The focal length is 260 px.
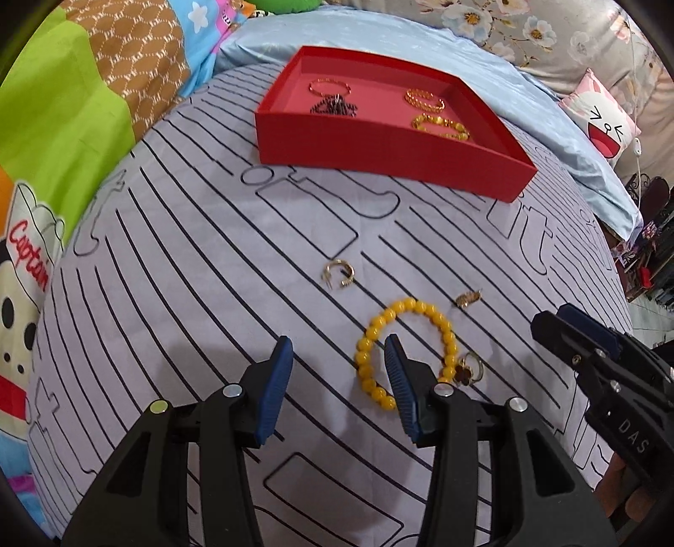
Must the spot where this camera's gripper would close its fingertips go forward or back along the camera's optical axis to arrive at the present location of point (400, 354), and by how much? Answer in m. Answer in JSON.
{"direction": "back", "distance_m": 0.030}

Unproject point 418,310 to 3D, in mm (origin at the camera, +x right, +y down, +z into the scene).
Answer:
(48, 22, 146)

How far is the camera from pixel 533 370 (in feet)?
0.454

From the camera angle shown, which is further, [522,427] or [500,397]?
[500,397]

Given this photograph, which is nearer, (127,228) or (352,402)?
(352,402)

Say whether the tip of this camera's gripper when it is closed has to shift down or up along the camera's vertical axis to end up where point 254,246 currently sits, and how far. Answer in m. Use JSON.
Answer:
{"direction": "up", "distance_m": 0.052}

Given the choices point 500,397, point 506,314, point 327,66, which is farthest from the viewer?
point 327,66

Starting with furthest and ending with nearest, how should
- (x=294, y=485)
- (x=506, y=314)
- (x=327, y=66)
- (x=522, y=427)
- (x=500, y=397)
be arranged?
(x=327, y=66)
(x=506, y=314)
(x=500, y=397)
(x=294, y=485)
(x=522, y=427)

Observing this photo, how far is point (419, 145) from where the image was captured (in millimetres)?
166

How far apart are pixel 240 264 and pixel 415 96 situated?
33.9 cm

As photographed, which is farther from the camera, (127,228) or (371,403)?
(127,228)

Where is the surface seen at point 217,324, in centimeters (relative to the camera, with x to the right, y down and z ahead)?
(-6.6, 2.8, 13.1)

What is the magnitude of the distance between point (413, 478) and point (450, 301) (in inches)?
4.39

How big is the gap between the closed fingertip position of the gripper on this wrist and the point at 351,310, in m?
0.022

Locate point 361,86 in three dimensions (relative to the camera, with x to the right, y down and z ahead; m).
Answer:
(0.034, -0.256, 0.287)

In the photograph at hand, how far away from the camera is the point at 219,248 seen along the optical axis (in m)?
0.151

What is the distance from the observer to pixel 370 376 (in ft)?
0.416

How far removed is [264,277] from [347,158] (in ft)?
0.357

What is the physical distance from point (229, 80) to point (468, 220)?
0.365m

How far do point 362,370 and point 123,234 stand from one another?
0.191m

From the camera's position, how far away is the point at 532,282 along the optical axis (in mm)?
172

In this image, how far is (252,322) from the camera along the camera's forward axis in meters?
0.134

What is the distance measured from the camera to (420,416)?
6.8cm

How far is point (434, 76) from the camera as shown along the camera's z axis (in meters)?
0.285

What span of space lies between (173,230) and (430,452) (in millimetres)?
212

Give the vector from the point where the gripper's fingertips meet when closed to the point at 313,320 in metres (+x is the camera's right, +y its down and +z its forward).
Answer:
(-0.012, -0.009, 0.009)

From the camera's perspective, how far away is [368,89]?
0.936ft
